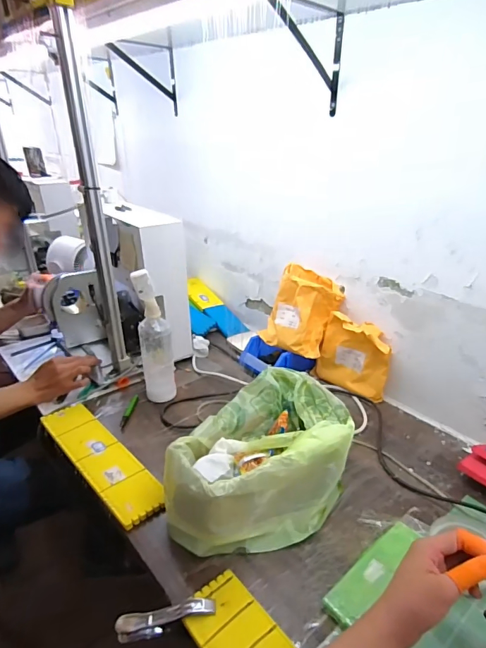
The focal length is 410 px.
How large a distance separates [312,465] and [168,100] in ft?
3.746

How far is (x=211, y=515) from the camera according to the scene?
20.60 inches

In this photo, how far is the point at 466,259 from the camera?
0.689 metres

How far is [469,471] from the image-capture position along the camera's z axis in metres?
0.639

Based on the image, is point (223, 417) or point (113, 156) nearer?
point (223, 417)

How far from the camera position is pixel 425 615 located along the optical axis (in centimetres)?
35.4

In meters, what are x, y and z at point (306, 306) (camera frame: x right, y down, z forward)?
(0.152, -0.029, 0.917)

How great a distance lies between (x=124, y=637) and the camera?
47.2cm

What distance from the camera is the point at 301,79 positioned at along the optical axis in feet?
2.946

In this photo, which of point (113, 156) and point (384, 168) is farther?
point (113, 156)

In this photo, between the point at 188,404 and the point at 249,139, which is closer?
the point at 188,404

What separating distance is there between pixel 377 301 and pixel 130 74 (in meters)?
1.125

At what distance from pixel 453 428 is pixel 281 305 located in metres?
0.460

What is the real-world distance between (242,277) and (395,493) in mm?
741

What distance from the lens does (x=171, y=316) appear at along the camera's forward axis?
38.37 inches

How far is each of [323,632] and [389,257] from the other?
0.652 metres

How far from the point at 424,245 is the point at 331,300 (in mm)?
233

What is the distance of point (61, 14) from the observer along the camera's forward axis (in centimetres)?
70.2

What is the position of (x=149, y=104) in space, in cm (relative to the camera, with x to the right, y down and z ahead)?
(-27.4, -66.4, 138.2)

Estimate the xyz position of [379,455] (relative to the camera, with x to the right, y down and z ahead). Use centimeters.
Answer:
(26.0, 25.2, 71.4)

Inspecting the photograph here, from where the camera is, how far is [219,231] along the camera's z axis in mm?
1280

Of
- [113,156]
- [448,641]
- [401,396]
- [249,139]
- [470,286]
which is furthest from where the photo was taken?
[113,156]

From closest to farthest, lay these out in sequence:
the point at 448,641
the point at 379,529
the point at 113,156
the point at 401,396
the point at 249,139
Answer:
the point at 448,641, the point at 379,529, the point at 401,396, the point at 249,139, the point at 113,156
